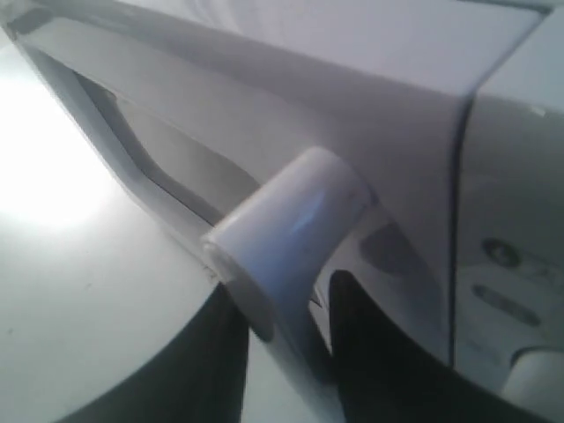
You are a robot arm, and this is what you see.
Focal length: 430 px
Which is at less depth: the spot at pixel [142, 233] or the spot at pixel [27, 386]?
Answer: spot at pixel [27, 386]
